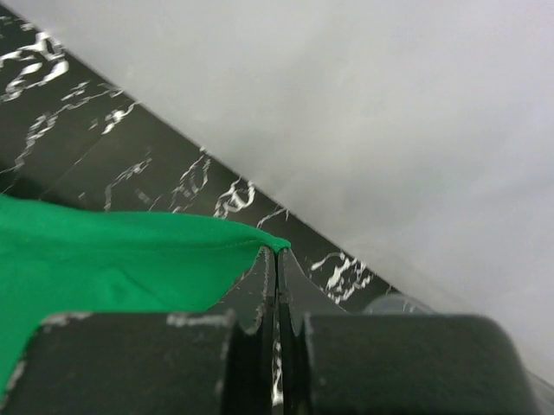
- closer to viewer the point at (85,298) vs the point at (460,14): the point at (460,14)
- farther-by the point at (194,199) vs the point at (372,374): 11.2 inches
- closer: the point at (349,115) or the point at (436,72): the point at (436,72)
- lens-to-point at (60,194) distance: 10.9 inches
- real distance the point at (372,374) to the point at (349,115): 7.8 inches
- d(the point at (436,72), the point at (60,194)): 11.2 inches
